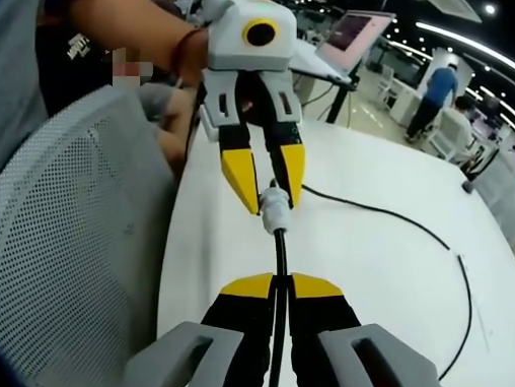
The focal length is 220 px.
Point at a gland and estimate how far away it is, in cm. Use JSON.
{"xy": [274, 203], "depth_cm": 15.3}
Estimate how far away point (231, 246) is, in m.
0.26
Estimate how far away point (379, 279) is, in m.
0.27
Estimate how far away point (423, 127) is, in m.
2.78
